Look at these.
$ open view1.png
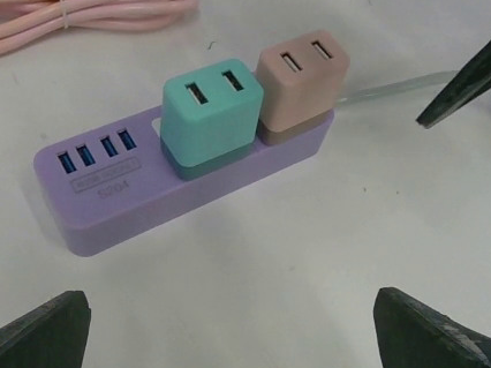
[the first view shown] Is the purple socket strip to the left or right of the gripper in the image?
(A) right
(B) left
B
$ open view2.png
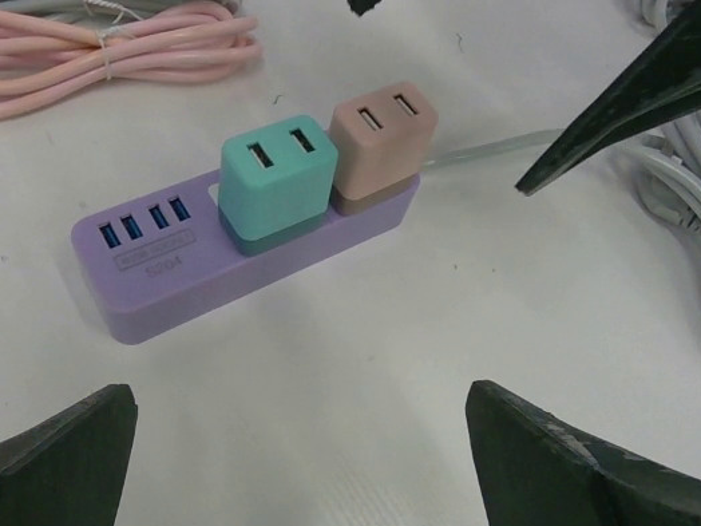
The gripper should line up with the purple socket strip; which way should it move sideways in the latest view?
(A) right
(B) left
B
